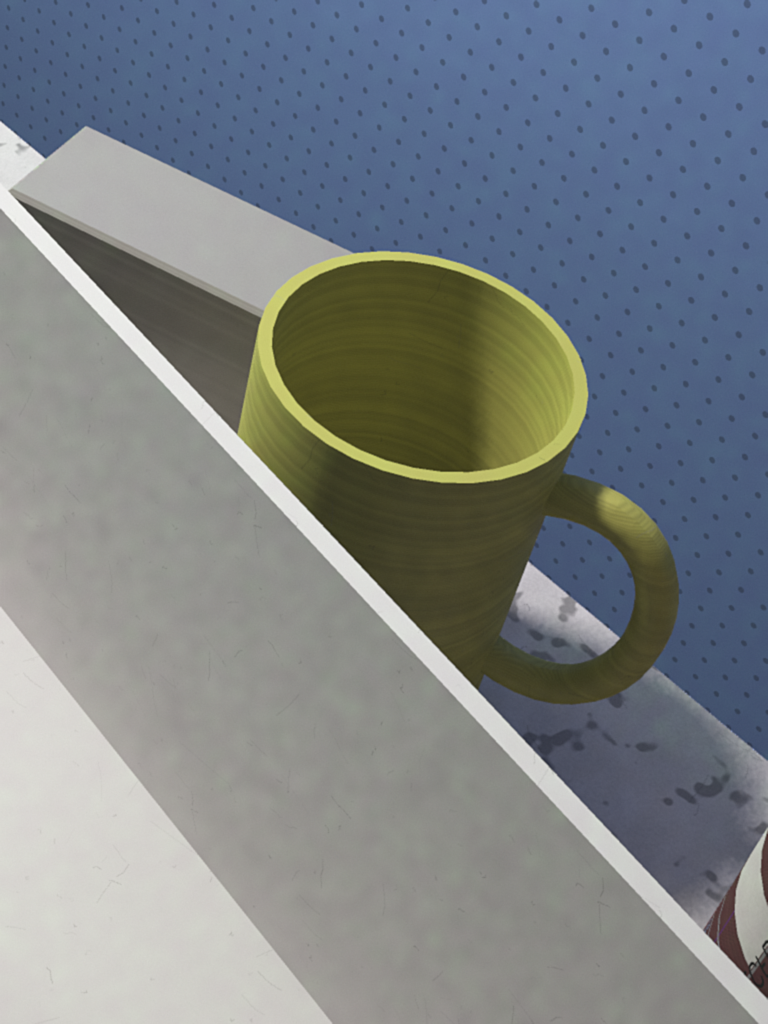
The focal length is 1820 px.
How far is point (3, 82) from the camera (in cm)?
80.9
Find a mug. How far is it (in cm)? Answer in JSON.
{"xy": [446, 407], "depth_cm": 44.6}
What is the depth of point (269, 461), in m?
0.39
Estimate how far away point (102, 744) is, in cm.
42.9
